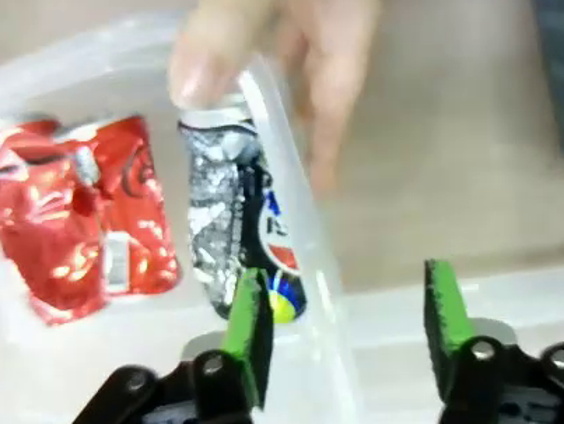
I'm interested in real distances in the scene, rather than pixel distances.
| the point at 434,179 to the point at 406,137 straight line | 1.6 in |
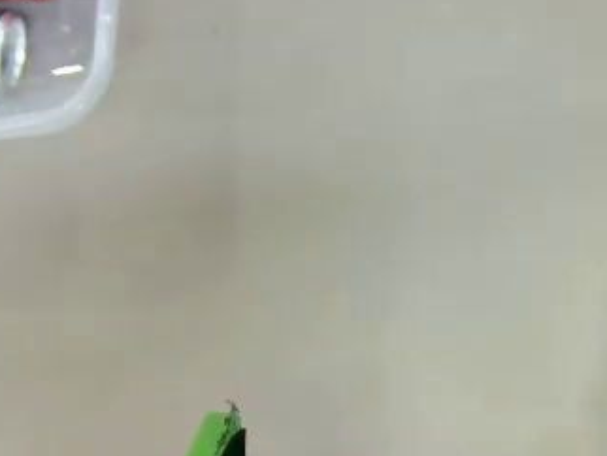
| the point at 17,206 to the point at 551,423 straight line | 17.0 in |
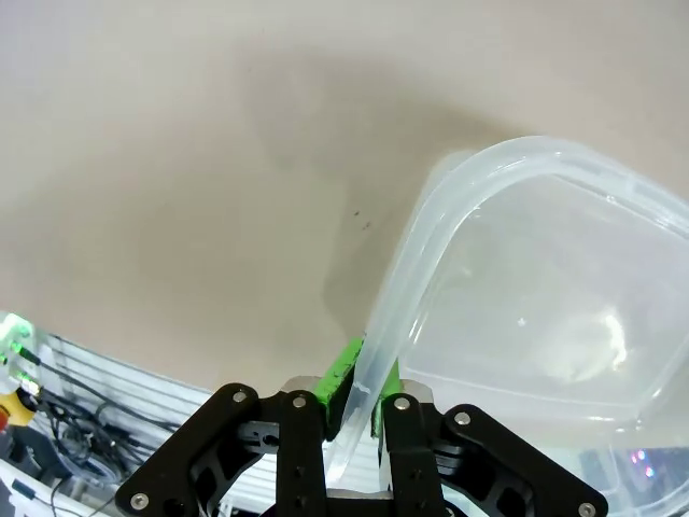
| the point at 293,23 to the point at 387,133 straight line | 2.7 in |
